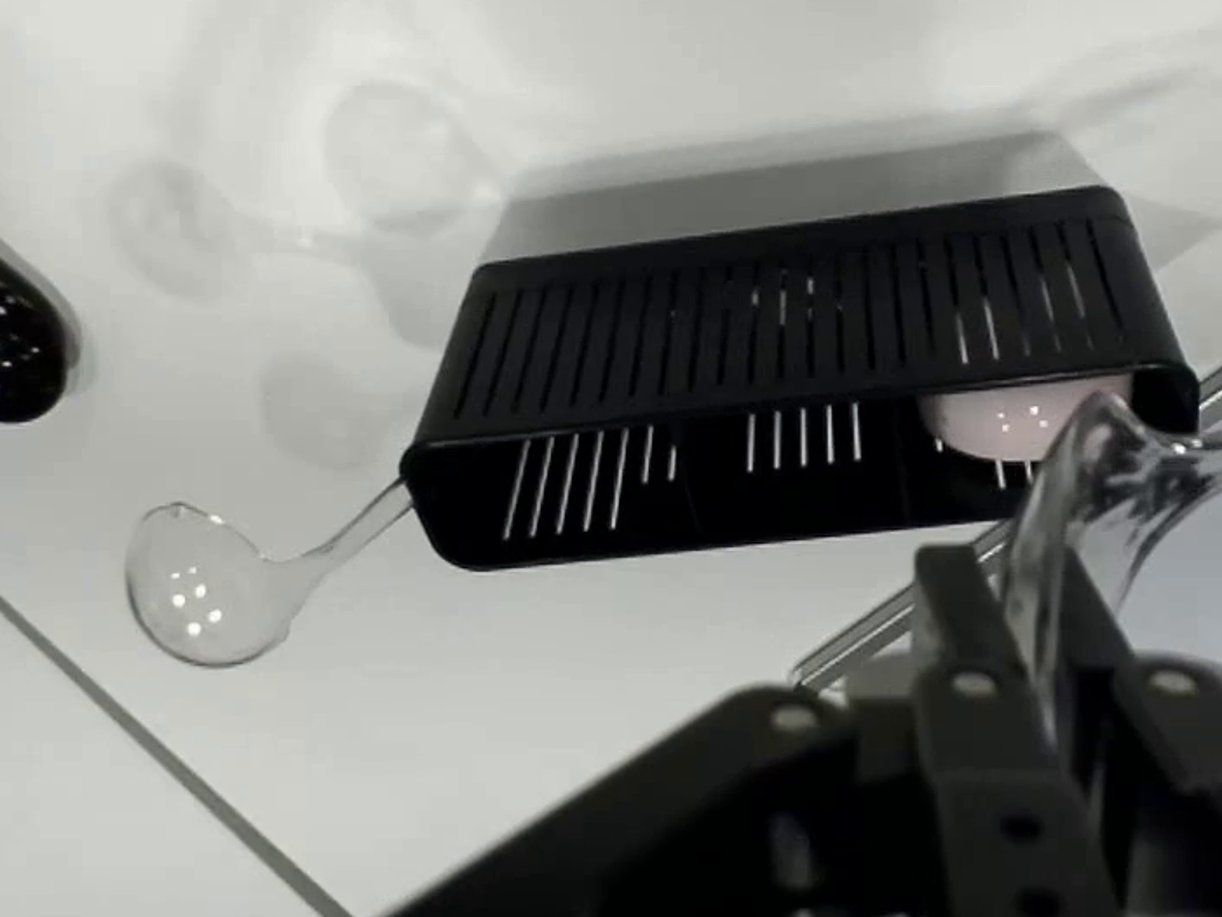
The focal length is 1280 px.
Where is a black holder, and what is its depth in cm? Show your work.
Location: (685, 382)
Endpoints: (419, 431), (1173, 336)
Size in pixels = sqrt((1173 - 419)^2 + (431 - 336)^2) = 760 px
True size ≈ 23.7 cm
Distance from the camera = focal length * true size / size in pixels = 1280 * 23.7 / 760 = 39.9 cm
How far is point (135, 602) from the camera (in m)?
0.658
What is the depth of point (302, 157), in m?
0.473
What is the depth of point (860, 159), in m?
0.471
